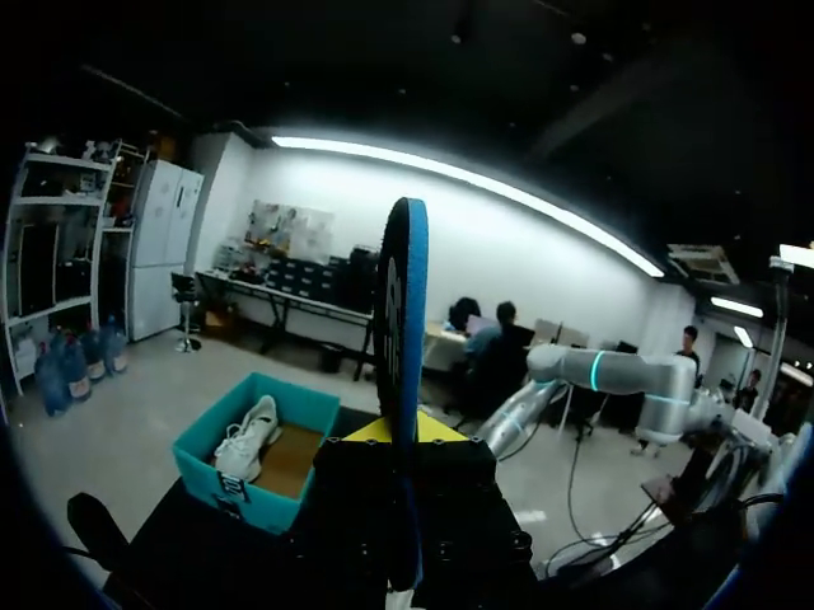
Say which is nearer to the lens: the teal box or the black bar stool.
The teal box

